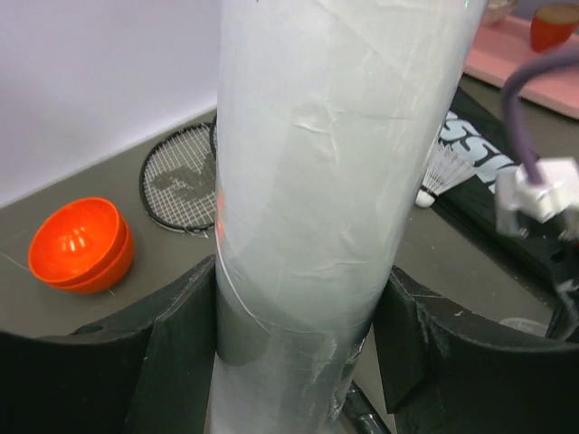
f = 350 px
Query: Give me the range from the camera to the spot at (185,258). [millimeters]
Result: 466 mm
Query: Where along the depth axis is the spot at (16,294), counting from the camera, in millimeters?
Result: 471 mm
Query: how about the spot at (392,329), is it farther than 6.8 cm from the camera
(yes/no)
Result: yes
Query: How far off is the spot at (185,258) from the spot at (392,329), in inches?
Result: 15.6 in
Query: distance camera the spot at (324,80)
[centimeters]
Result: 6.6 cm
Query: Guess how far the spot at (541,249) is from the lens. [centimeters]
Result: 38.5 cm
